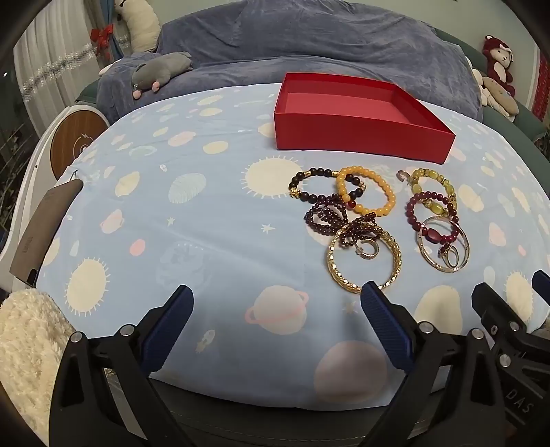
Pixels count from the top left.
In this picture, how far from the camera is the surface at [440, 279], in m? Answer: approx. 0.130 m
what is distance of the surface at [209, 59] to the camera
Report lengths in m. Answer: approx. 1.062 m
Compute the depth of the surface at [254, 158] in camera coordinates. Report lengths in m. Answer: approx. 0.240 m
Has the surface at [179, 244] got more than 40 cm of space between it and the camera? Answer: no
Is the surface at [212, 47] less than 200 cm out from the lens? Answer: yes
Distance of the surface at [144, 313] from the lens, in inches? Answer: approx. 5.2 in
